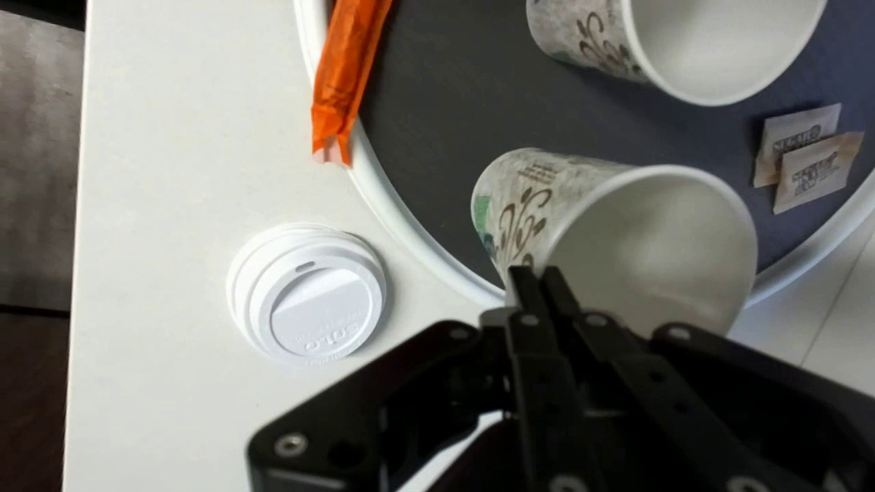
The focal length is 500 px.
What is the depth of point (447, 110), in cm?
28.2
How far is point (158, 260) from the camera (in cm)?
29.1
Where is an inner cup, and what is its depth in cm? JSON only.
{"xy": [654, 250], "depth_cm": 22.0}
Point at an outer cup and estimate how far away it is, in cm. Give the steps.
Location: (712, 48)
Endpoints: (546, 52), (799, 52)
Span in pixels = 799 - 546 = 253 px
Real span ≈ 11.8 cm
Distance = focal length * real span / span in pixels = 500 * 11.8 / 253 = 23.3 cm
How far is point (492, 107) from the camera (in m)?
0.289
